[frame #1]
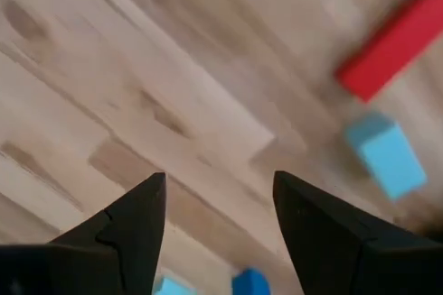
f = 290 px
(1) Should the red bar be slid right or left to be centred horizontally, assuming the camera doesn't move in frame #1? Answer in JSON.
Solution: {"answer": "left"}
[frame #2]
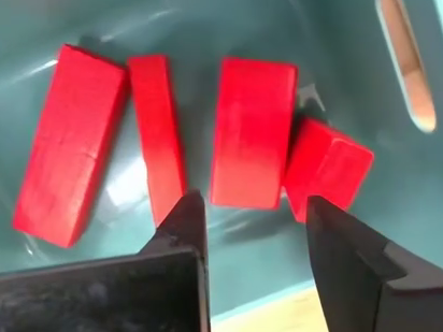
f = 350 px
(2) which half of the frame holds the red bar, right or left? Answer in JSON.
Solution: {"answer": "left"}
